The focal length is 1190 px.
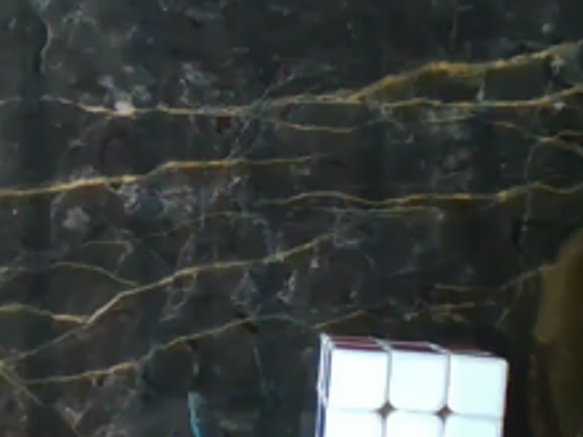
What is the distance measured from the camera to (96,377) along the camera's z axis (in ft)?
1.380

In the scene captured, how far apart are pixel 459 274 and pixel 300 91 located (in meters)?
0.086

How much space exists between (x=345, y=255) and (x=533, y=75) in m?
0.092

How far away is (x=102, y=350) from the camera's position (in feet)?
1.380

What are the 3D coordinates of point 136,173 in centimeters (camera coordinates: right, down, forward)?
(-5.5, -1.6, 42.1)

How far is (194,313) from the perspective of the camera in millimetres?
422

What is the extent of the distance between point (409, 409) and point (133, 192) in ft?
0.414

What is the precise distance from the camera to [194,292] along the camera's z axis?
422 mm

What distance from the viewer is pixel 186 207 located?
1.383 ft

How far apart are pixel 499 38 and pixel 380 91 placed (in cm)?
4.6

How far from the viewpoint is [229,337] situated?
1.385ft

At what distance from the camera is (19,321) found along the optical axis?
16.52 inches

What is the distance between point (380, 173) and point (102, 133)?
0.099m

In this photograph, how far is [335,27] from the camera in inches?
16.66

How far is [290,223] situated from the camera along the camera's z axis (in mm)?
422

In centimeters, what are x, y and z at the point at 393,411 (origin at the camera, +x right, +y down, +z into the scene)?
(3.1, 5.9, 36.7)

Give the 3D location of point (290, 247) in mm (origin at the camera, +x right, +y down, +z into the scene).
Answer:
(0, 10, 423)

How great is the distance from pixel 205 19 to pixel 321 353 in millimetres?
125
